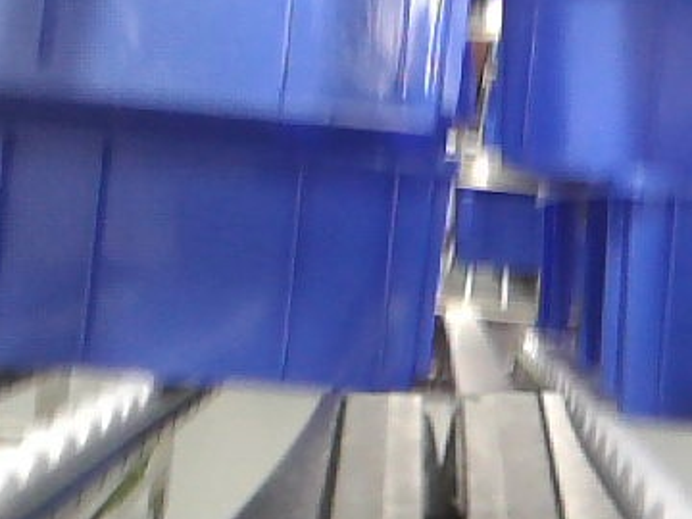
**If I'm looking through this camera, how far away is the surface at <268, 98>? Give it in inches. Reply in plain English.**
From the lens, the surface at <268, 98> is about 21.0 in away.

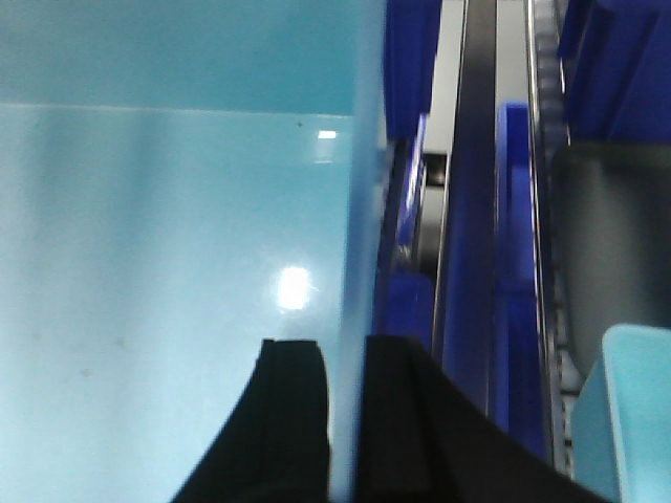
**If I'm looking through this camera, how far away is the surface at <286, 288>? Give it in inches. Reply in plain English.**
From the lens, the surface at <286, 288> is about 8.2 in away.

